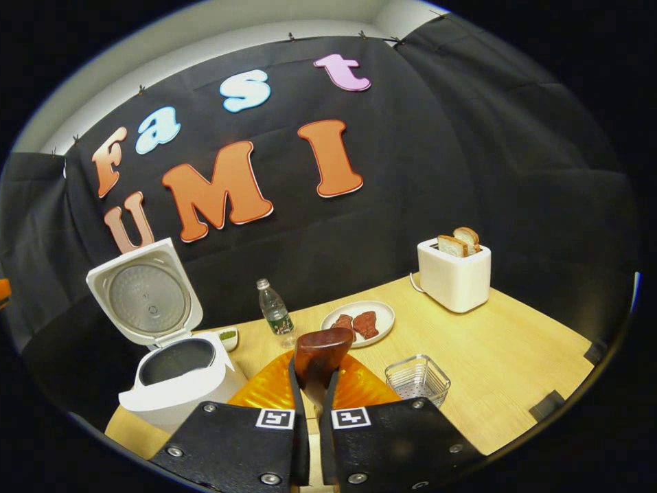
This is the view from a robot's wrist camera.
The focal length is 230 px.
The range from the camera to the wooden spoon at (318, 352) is 9.5 centimetres.
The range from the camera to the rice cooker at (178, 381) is 19.6 centimetres.
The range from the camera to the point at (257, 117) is 61.0 centimetres.
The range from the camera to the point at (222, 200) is 66.0 centimetres.
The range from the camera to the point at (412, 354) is 38.1 centimetres.
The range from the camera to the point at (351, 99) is 64.1 centimetres.
